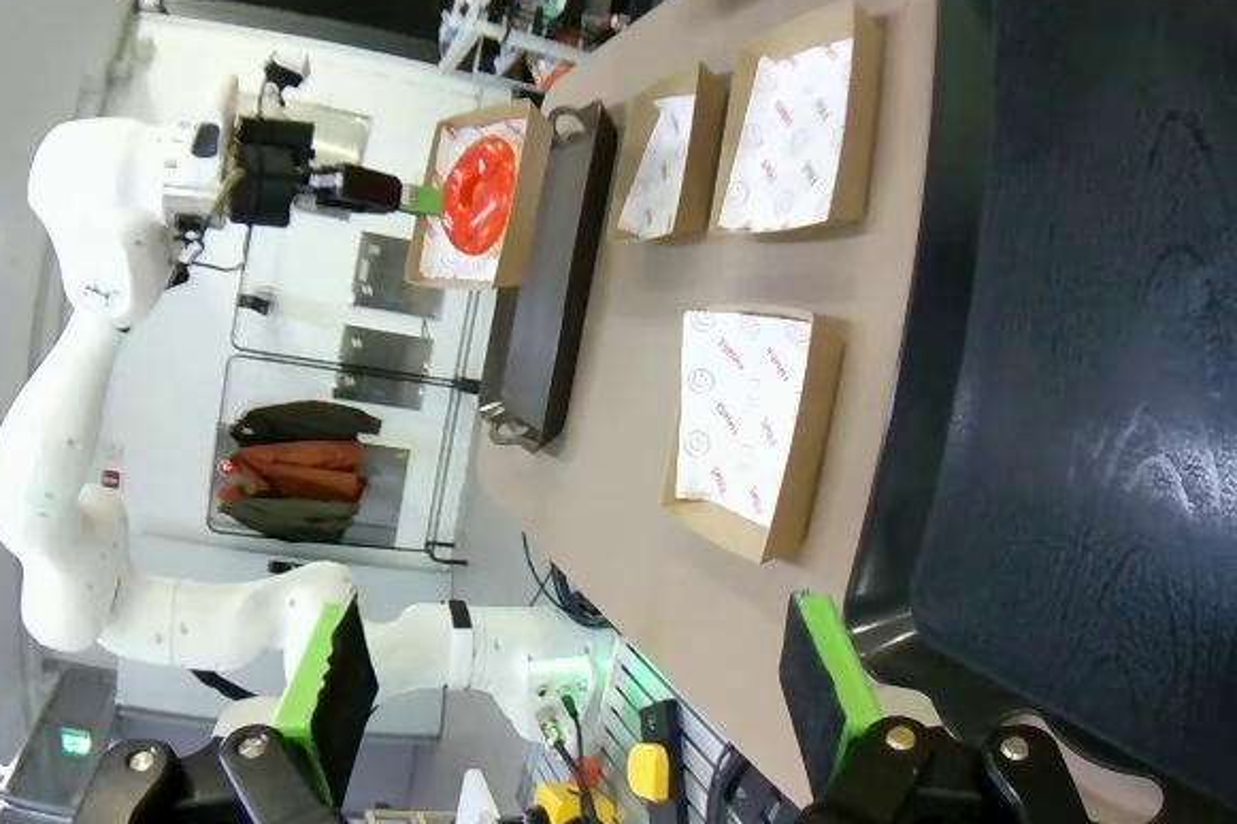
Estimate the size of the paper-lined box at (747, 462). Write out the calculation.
True size ≈ 15.3 cm
Opposite edges: (736, 555), (766, 309)
Apparent size = √((766 − 736)² + (555 − 309)²) = 248 px
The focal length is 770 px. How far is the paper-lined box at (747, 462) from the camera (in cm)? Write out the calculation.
Distance from the camera = focal length × true size / apparent size = 770 × 15.3 / 248 = 47.5 cm
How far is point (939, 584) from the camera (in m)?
0.321
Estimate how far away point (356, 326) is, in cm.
417.2
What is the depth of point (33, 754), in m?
3.287
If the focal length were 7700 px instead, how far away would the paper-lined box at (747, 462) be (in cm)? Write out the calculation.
Distance from the camera = focal length × true size / apparent size = 7700 × 15.3 / 248 = 475.0 cm
